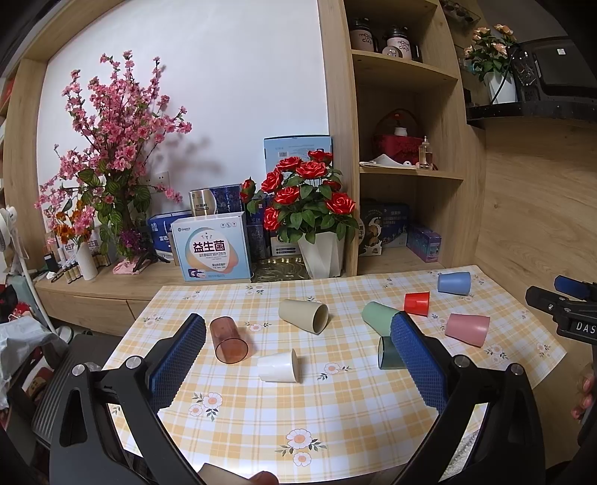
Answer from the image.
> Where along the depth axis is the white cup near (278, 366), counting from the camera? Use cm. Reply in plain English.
The white cup near (278, 366) appears at a camera distance of 36.1 centimeters.
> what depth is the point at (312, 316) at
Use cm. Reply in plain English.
The range from the camera to the point at (312, 316) is 47.6 centimeters.
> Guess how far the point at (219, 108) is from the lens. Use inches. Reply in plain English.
The distance from the camera to the point at (219, 108) is 33.3 inches.
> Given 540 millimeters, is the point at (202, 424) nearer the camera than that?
yes
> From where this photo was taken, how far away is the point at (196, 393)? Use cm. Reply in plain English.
The point at (196, 393) is at a depth of 34.5 centimeters.
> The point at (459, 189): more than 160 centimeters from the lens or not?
no
